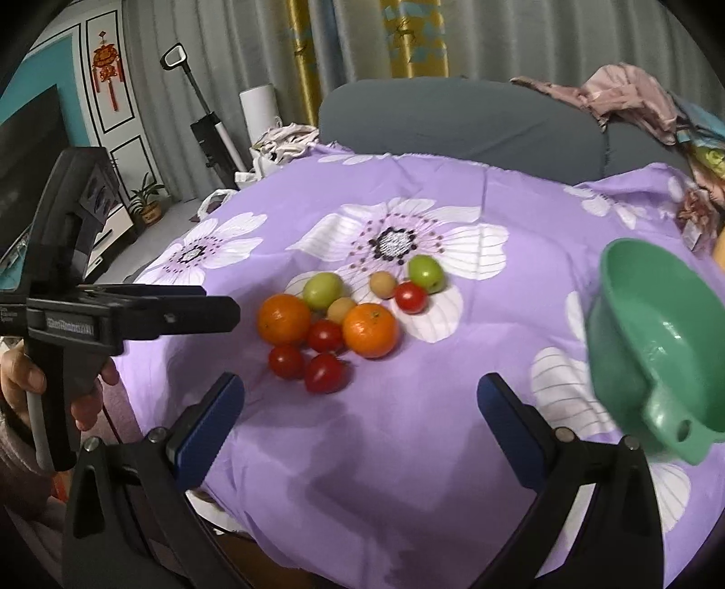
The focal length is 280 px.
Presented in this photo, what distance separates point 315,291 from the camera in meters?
0.240

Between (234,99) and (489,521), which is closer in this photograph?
(489,521)

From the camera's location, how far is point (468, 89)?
1.624 ft

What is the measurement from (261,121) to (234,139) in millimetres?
462

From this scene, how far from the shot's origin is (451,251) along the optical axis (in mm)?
280

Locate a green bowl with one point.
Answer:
(657, 326)

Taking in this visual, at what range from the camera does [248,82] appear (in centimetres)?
103.2

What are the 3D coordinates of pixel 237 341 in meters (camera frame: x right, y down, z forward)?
(-0.110, 0.039, 0.224)

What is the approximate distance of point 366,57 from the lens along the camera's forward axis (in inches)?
31.85

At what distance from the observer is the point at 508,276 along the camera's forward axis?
24.1 centimetres

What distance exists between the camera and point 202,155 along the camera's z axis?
153.4 cm

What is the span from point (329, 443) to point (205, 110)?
1583 mm

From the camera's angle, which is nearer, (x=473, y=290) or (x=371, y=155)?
(x=473, y=290)

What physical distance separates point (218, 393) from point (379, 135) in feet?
2.358

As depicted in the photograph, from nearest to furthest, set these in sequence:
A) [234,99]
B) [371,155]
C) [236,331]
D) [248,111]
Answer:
1. [236,331]
2. [371,155]
3. [248,111]
4. [234,99]

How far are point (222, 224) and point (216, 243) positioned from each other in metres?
0.069

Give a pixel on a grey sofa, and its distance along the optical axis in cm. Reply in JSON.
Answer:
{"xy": [453, 123], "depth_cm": 53.4}

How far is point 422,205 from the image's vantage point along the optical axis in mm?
349

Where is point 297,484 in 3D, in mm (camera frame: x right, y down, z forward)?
(-37, 105, 128)
